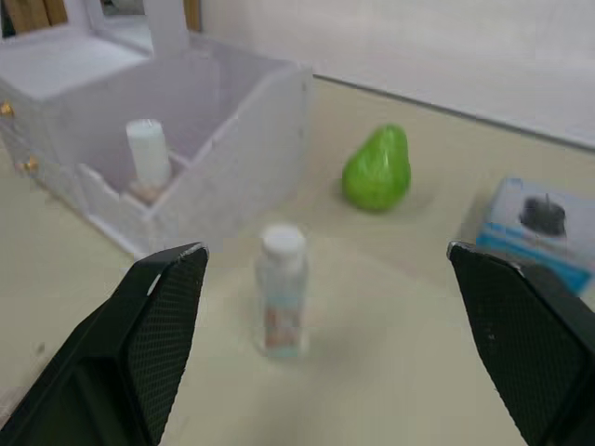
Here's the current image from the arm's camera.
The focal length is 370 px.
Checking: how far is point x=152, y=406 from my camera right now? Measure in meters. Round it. Its depth is about 0.07 meters.
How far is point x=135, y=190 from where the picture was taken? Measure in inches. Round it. I'd estimate 11 inches.
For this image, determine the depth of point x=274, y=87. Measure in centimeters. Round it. About 30 centimeters from the camera.
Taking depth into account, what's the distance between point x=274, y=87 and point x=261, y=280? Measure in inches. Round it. ~7 inches
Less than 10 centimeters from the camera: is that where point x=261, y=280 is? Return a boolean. false
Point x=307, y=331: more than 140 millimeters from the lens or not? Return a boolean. true
